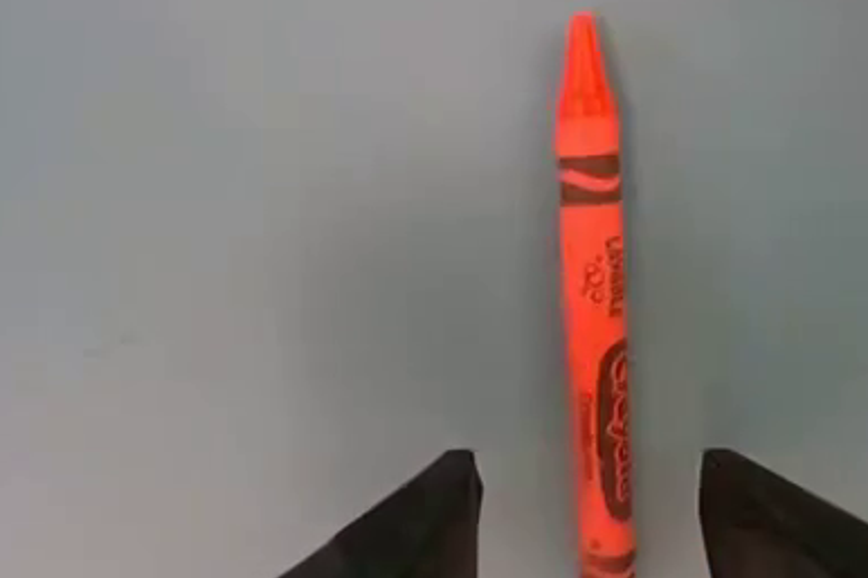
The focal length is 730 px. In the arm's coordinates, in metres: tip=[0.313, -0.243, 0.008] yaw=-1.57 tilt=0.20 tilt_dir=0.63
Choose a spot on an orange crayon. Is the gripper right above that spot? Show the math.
Orange crayon: pixel (594, 331)
Where the gripper would land: (588, 486)
Gap right in the picture: about 0.000 m
Gap up in the picture: about 0.024 m
Picture right, in the arm's axes = (cos(yaw), sin(yaw)) = (cos(-1.57), sin(-1.57)) = (0.001, -1.000)
Picture up, in the arm's axes = (-sin(yaw), cos(yaw)) = (1.000, 0.001)
Move = gap right * picture right + gap up * picture up = 0.000 * (0.001, -1.000) + 0.024 * (1.000, 0.001) = (0.024, 0.000) m
Target = tip + move = (0.313, -0.243) + (0.024, 0.000) = (0.337, -0.243) m
Distance to move = sqrt(0.024^2 + 0.000^2) = 0.024 m
Lined up (within 0.02 m)? 0.024 >= 0.02, so no
